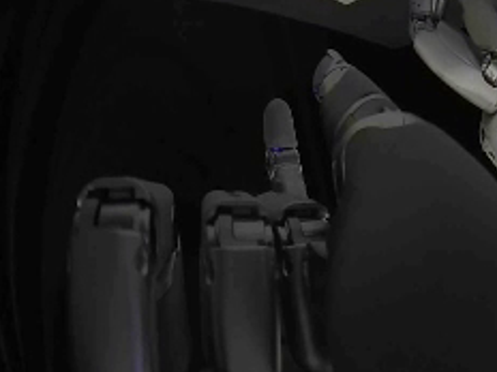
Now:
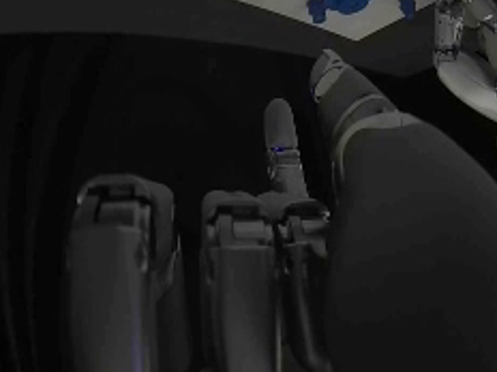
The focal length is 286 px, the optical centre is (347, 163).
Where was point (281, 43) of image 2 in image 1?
[267, 2]
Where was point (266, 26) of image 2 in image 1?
out of view
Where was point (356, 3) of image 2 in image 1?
out of view
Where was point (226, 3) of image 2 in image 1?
out of view
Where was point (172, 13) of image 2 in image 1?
out of view
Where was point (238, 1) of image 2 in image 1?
out of view
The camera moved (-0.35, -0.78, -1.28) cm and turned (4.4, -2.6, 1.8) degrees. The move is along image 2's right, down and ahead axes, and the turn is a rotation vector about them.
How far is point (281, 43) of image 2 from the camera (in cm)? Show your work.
Same point in image 1: (267, 2)
Lens distortion: too large to triangulate
Depth ≈ 40.1 cm
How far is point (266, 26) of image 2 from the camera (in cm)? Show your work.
Same point in image 1: out of view, so can't triangulate
Depth ≈ 33.9 cm
